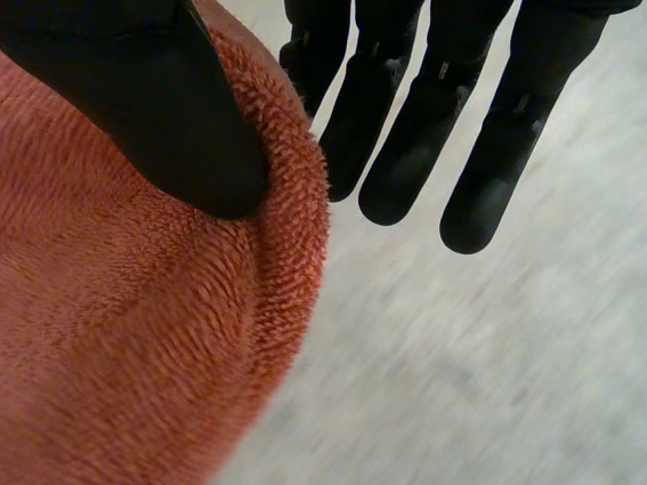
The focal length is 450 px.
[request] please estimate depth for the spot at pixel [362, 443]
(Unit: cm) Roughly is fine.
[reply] about 44 cm
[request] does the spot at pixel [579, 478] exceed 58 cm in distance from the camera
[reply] nope
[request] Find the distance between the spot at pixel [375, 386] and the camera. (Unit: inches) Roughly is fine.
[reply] about 18 in
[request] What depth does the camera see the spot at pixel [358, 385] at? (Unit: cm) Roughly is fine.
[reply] about 45 cm
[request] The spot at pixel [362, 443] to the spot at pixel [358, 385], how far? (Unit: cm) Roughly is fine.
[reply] about 6 cm
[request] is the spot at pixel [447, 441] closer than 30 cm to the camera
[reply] nope
